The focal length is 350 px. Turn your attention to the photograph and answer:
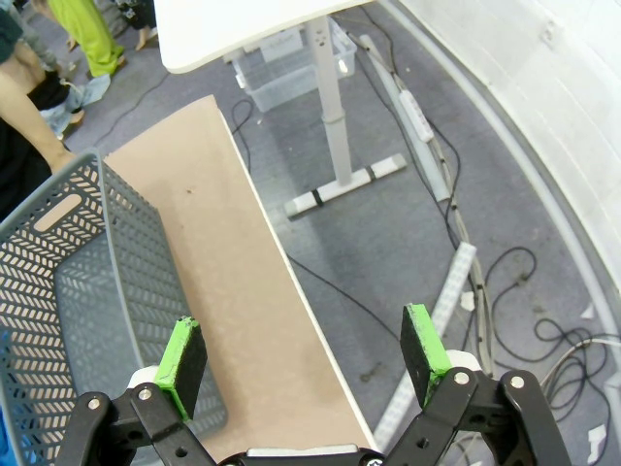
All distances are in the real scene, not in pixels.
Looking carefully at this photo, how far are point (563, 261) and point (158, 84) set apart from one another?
2.194m

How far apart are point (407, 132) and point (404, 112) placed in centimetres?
10.5

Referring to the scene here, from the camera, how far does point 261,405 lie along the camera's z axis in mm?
314

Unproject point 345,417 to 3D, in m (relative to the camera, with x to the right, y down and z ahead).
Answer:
(0.033, 0.162, 0.296)

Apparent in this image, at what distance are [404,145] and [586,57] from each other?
0.830 meters

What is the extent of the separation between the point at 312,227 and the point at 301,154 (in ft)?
1.090

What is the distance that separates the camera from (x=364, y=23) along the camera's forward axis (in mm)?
1658

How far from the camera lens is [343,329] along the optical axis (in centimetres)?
121.2

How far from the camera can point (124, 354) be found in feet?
1.157

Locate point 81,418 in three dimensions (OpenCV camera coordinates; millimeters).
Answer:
(-64, 50, 75)

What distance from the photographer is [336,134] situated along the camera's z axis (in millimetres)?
1001

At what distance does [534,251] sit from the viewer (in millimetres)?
1165

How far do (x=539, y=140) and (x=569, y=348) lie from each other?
2.675 ft

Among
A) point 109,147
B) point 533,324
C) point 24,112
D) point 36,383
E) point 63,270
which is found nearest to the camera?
point 36,383

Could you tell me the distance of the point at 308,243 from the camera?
1.332m

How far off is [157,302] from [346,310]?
993 mm

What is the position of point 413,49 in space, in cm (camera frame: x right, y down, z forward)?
(52.8, -97.6, 154.8)

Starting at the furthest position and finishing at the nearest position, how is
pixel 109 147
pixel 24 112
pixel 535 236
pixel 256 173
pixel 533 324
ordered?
pixel 109 147 > pixel 256 173 > pixel 535 236 > pixel 533 324 > pixel 24 112

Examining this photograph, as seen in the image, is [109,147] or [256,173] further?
[109,147]

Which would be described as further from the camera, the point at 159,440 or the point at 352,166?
the point at 352,166

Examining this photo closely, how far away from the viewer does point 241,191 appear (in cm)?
39.0

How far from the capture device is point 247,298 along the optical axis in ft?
1.148
